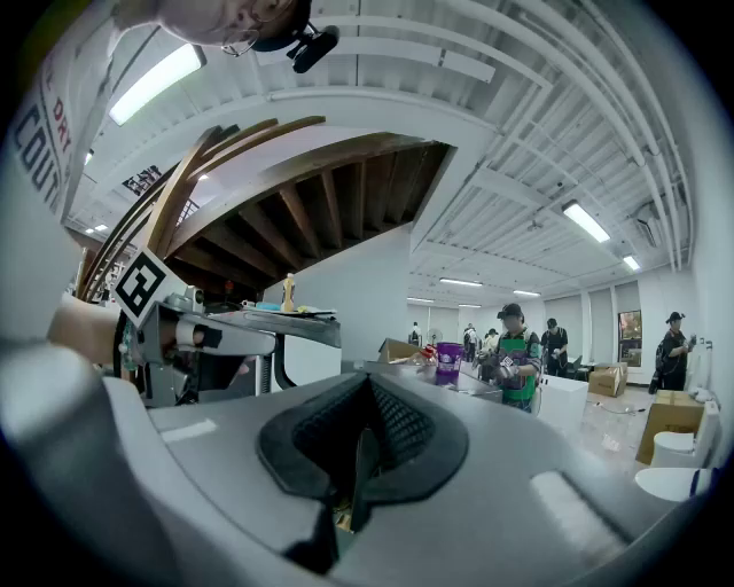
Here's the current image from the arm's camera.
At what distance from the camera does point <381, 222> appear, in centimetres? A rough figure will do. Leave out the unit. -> 198
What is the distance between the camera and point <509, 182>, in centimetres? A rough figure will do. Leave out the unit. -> 129
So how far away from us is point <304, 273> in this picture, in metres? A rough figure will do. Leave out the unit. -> 1.99
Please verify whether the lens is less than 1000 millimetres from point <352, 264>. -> No
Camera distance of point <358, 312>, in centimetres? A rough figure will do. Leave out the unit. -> 202
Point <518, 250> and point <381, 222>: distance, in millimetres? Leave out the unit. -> 2675
